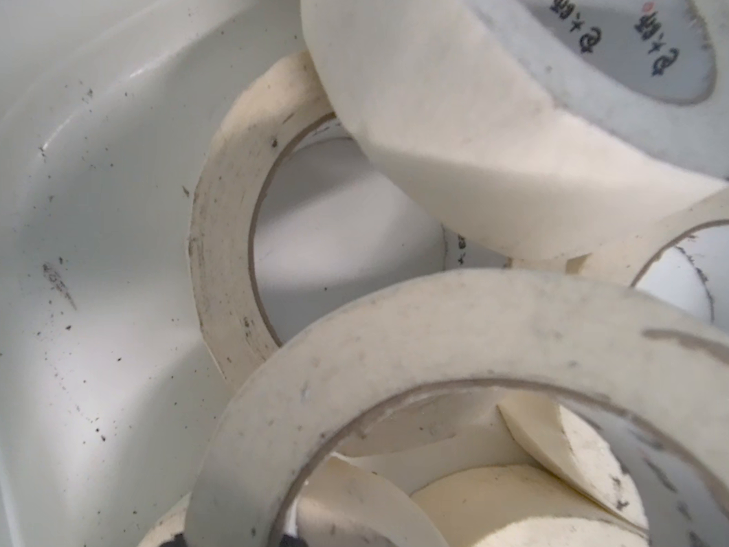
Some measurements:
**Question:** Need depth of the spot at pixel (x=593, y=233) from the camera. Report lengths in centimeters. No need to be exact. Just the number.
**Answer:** 13

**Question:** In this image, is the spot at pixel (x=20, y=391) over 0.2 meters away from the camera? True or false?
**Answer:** False.

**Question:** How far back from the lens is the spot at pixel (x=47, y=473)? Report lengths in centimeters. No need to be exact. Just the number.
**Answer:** 14

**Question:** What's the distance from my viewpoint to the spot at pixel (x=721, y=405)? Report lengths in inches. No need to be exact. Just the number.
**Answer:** 3

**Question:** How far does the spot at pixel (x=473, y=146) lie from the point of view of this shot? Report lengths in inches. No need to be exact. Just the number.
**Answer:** 4

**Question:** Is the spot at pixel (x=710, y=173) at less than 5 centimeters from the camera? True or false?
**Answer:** False.

